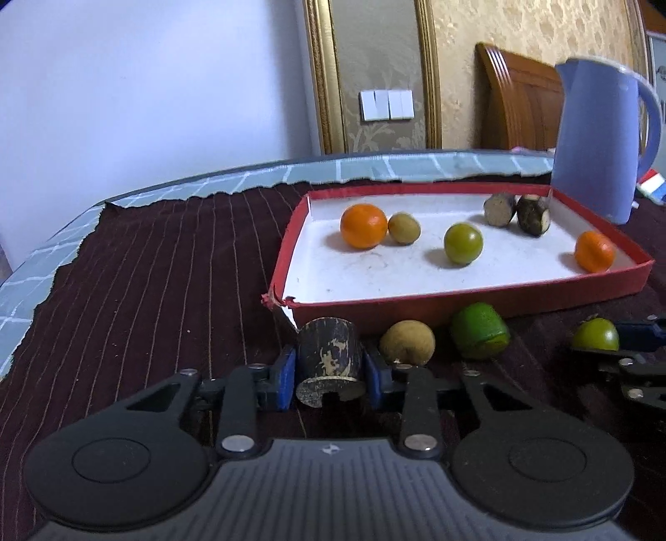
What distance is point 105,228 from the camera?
42.5 cm

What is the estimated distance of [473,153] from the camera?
0.563 metres

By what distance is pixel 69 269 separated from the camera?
1.058 ft

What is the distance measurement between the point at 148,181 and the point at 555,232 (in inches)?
39.39

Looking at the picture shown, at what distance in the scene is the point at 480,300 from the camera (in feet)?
0.556

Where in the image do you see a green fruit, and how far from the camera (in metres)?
[463, 244], 0.231 metres

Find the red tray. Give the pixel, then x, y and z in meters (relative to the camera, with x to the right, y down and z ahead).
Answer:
(458, 301), at (0.073, 0.014, 0.168)

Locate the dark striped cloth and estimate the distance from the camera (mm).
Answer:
(145, 291), 262 mm

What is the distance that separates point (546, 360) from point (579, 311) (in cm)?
6.8

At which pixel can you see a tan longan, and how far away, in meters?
(407, 343), 0.160 meters

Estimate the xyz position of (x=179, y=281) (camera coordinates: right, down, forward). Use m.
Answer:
(-0.141, 0.005, 0.268)

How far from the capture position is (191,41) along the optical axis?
0.640m

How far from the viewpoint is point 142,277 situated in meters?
0.285

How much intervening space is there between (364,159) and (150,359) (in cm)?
50.6

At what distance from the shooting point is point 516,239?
0.887 feet

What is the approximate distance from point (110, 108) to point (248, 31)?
1.539 ft

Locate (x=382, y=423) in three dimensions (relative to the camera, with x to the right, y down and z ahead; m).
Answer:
(0.026, 0.072, 0.142)

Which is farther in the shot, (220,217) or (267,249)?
(220,217)

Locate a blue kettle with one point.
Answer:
[595, 141]

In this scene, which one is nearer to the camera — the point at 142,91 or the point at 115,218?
the point at 115,218

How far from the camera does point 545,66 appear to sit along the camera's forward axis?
0.863 metres

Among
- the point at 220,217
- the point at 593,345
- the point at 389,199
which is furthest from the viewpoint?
the point at 220,217
